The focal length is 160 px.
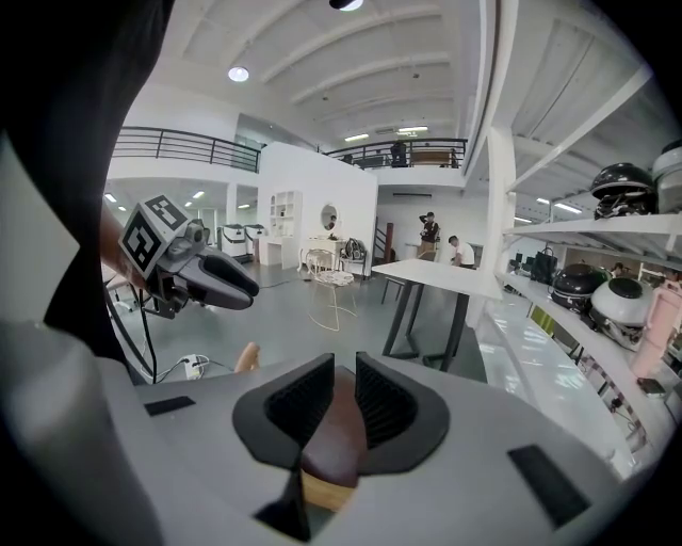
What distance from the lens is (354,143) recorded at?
6049 mm

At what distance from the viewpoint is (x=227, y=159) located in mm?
3434

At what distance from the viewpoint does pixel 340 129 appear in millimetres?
5613

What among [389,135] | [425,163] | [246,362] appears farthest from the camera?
[389,135]

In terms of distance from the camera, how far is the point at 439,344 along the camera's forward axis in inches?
52.02

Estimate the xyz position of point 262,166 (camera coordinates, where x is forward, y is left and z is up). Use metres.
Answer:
(4.096, 2.431, 3.297)

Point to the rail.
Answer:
[323,492]

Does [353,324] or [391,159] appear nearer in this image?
[353,324]

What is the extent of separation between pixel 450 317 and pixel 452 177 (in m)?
3.336

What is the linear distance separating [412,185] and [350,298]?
344.1 cm

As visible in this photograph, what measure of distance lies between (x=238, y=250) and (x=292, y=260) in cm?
155.3

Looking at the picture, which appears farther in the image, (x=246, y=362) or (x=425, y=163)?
(x=425, y=163)

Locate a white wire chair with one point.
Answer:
[326,278]

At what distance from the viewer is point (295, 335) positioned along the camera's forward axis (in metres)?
1.412

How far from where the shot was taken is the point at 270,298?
210.2cm

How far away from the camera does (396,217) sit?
15.734 feet

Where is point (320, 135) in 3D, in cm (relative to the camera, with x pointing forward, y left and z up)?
(572.2, 95.8, 605.6)

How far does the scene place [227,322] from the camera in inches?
56.42

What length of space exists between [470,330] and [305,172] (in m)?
4.307
